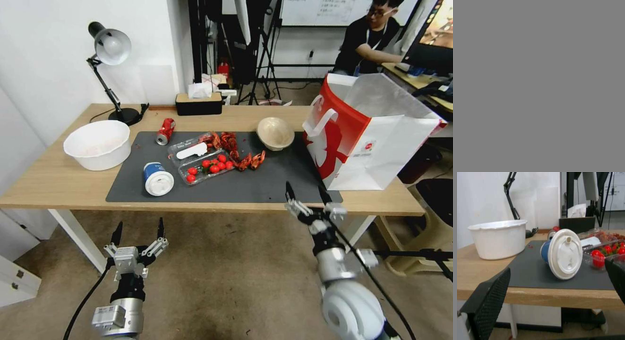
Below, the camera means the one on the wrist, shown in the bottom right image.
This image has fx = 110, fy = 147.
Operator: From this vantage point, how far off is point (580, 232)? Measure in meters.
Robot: 0.725 meters
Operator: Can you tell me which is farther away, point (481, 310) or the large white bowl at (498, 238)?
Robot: the large white bowl at (498, 238)
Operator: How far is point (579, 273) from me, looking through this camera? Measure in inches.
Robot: 11.6 inches
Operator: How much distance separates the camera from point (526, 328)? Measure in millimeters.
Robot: 1161 millimeters
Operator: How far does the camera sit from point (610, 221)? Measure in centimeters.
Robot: 260.9 centimeters
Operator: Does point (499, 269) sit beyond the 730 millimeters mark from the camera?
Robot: no
